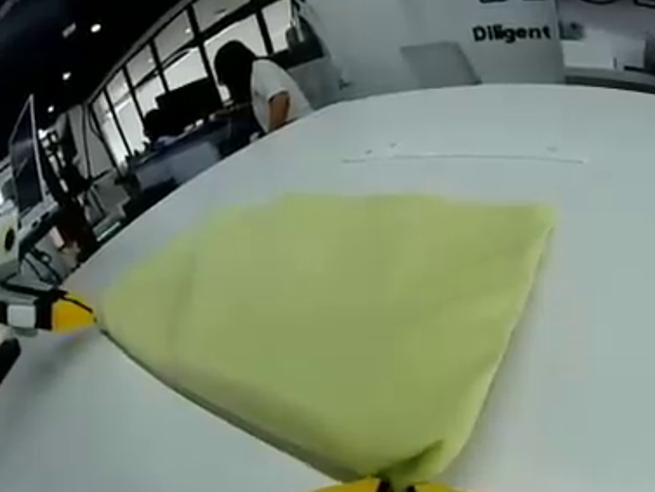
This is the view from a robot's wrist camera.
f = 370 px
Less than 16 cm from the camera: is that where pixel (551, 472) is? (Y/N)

Y

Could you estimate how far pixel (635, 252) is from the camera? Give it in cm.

16 cm

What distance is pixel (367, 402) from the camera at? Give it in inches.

5 in

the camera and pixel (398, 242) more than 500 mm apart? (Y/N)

N

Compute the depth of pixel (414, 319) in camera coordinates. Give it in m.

0.16 m

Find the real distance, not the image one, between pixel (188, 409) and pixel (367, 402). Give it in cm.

11 cm

